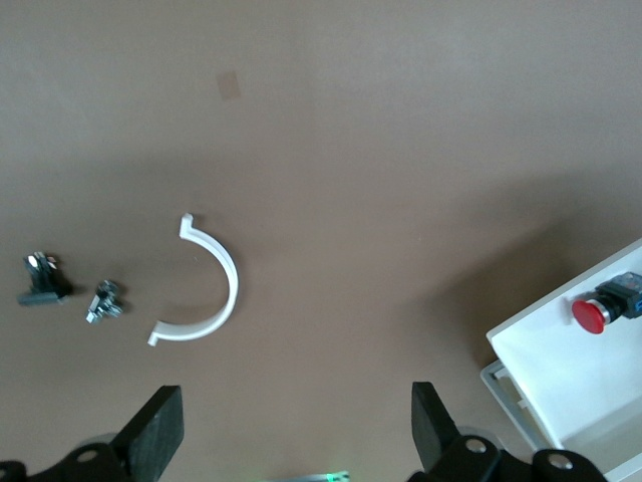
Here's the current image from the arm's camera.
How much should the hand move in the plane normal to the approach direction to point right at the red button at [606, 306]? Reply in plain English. The in-plane displacement from the gripper axis to the red button at [606, 306] amounts to 308 mm right and 24 mm down.
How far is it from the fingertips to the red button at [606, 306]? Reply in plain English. From the fingertips, the distance to the red button at [606, 306] comes to 393 mm.
